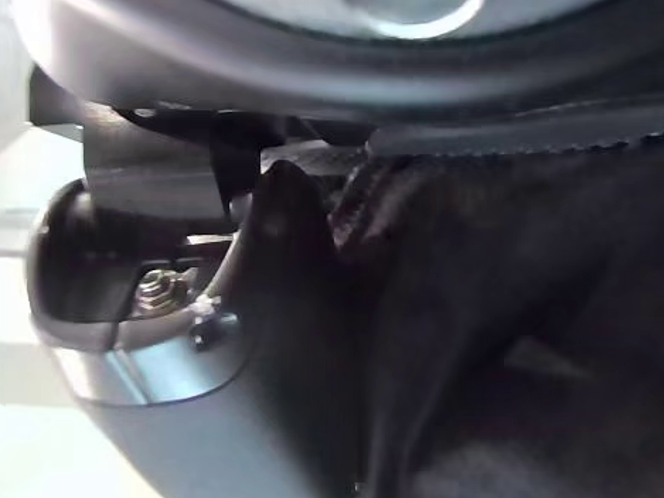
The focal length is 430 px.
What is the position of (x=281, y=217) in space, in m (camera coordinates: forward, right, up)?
(0.070, -0.008, 0.005)

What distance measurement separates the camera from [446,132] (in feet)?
0.21

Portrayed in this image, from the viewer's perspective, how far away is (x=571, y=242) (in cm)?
8.0

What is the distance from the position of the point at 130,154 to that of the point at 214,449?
0.05 meters

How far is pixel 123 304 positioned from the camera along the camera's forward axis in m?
0.07

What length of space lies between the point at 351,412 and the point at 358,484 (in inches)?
0.58

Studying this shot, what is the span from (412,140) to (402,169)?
25 mm

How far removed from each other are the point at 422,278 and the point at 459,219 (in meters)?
0.01

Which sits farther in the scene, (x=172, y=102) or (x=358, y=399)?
(x=358, y=399)

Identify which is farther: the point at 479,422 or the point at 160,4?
the point at 479,422

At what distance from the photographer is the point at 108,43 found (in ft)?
0.16

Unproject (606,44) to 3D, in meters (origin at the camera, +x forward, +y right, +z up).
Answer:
(0.044, 0.031, 0.023)

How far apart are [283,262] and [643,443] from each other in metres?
0.07

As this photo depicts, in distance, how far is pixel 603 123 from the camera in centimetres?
6.0

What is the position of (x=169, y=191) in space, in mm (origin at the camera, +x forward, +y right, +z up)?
(67, -24, 9)

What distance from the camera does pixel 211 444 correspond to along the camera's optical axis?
0.07 metres

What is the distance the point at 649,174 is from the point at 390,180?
0.05 meters

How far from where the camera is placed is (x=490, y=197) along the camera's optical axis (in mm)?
85

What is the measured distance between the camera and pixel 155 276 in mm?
66

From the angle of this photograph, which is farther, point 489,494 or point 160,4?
point 489,494

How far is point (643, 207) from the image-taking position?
0.255ft
